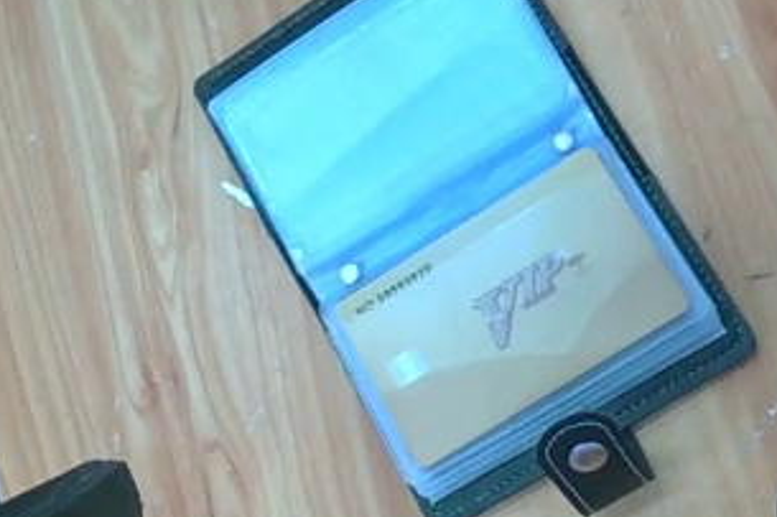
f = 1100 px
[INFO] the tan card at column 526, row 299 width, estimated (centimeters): 5
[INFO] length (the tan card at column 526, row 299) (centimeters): 8
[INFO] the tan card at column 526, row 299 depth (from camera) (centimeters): 30
